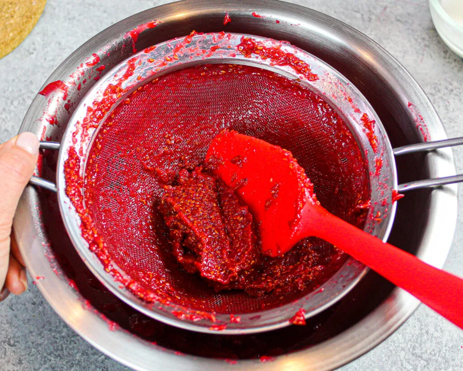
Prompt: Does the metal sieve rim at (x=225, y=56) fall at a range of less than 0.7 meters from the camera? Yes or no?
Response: Yes

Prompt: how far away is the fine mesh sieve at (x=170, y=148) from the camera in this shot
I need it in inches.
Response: 15.7

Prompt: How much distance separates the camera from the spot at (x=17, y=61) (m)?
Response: 0.452

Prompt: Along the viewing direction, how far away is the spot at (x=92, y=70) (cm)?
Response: 37.3

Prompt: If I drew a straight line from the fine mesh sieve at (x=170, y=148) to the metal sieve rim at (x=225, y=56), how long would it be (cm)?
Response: 7.0

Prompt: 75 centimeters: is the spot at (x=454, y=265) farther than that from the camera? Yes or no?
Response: No

